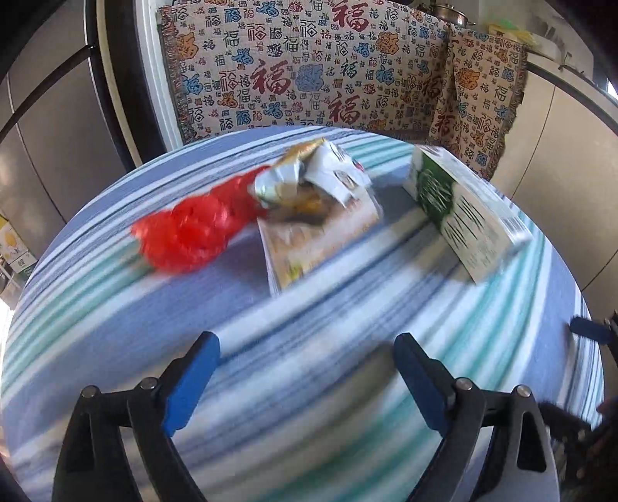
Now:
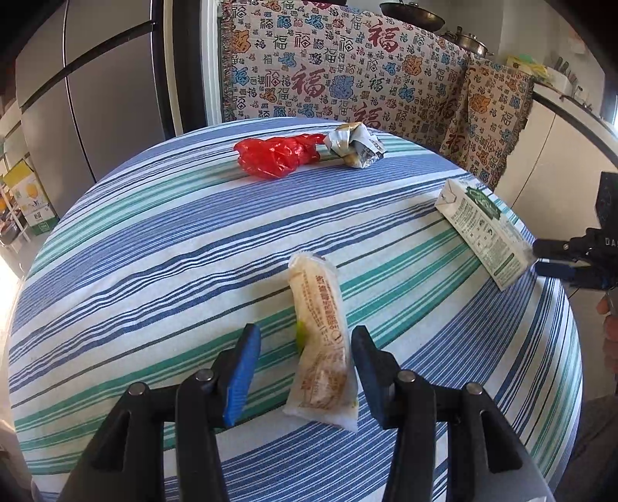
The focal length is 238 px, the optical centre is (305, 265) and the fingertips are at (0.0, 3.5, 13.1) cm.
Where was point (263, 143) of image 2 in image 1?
[167, 219]
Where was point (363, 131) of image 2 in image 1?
[325, 156]
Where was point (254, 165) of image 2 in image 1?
[160, 258]
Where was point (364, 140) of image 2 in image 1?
[323, 177]
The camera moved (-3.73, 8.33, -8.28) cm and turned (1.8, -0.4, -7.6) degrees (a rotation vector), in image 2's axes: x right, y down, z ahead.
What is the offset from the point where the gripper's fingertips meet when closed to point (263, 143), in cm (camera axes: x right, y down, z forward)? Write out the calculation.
Same point in image 1: (167, 219)
Lens distortion: too large to triangulate
Estimated depth ≈ 20.2 cm
Right of the camera ≈ -4.0 cm
Down from the camera ≈ -11.7 cm
From the fingertips = (right, down, depth) - fingertips = (-4.0, -11.7, 20.2) - (0.0, 3.5, 13.1) = (-4.0, -15.2, 7.1) cm
Between the fingers? no
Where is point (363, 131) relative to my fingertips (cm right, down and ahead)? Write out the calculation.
Same point in image 1: (325, 156)
Lens distortion: too large to triangulate
Estimated depth ≈ 21.9 cm
Right of the camera ≈ 6.2 cm
Down from the camera ≈ -14.4 cm
From the fingertips = (right, down, depth) - fingertips = (6.2, -14.4, 21.9) - (0.0, 3.5, 13.1) = (6.2, -17.9, 8.8) cm
Between the fingers? no
